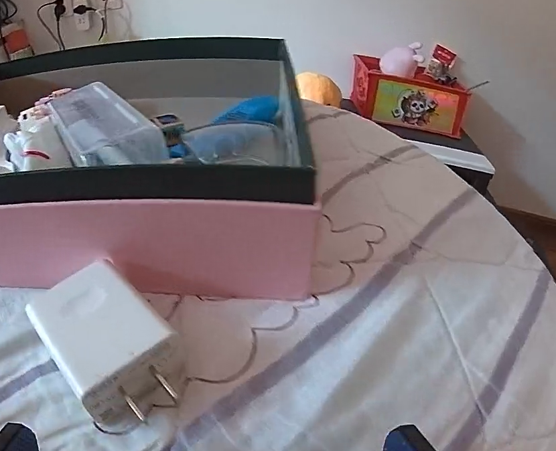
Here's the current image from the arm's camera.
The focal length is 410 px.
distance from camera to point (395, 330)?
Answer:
Roughly 15.4 centimeters
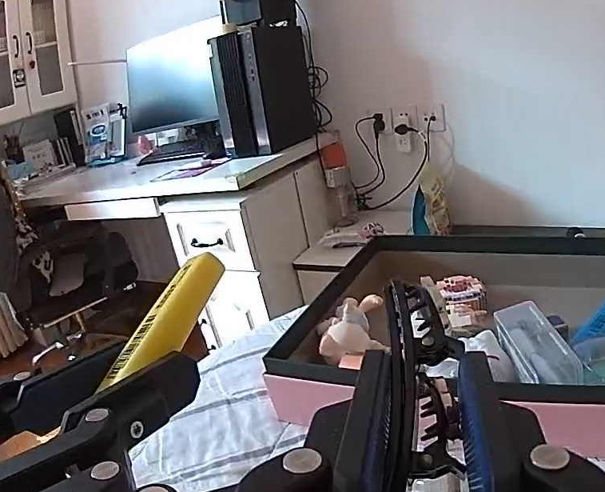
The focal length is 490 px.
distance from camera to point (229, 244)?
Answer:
Roughly 128.0 centimeters
